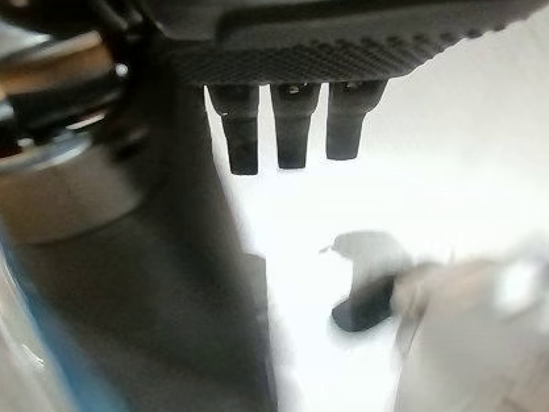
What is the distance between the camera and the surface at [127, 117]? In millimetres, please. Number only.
54
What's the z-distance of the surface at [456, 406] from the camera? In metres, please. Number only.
0.199
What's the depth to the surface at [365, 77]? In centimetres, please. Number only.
7.9
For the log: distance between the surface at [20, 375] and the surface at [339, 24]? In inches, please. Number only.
7.9
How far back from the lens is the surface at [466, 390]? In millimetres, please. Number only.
204
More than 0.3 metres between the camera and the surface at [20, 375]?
Nope.
